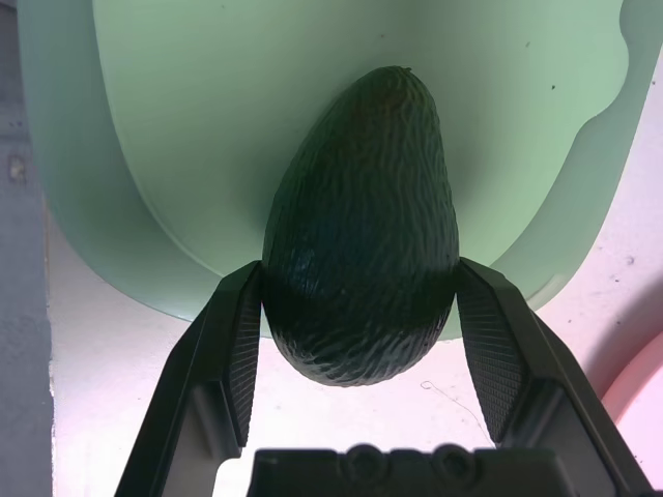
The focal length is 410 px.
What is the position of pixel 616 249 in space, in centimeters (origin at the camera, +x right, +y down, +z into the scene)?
(11.9, 0.0, 16.5)

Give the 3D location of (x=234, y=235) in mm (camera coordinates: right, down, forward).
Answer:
(-32, -4, 145)

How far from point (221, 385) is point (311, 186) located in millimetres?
53

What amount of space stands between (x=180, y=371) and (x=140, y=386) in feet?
0.302

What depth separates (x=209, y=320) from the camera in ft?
0.307

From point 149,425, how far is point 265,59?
10.9 cm

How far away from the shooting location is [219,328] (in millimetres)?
91

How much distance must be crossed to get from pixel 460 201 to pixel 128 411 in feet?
0.497

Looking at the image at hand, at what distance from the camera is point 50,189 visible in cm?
13.4

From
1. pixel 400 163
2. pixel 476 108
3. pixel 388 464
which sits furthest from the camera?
pixel 476 108

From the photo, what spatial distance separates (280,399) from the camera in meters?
0.164

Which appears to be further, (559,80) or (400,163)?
(559,80)

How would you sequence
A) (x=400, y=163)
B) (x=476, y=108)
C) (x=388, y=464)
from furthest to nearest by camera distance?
(x=476, y=108) → (x=400, y=163) → (x=388, y=464)

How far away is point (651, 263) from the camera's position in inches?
6.65

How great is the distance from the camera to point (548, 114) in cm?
14.5

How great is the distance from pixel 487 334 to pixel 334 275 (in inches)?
1.60

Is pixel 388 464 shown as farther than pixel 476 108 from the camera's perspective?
No

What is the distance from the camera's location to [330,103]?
0.443ft

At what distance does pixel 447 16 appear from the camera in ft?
0.433

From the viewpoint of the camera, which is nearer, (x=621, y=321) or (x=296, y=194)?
(x=296, y=194)

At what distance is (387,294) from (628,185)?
4.83 inches

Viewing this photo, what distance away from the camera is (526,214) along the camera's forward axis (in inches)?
6.10

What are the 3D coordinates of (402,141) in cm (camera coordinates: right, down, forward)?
(2.0, -2.7, 10.4)
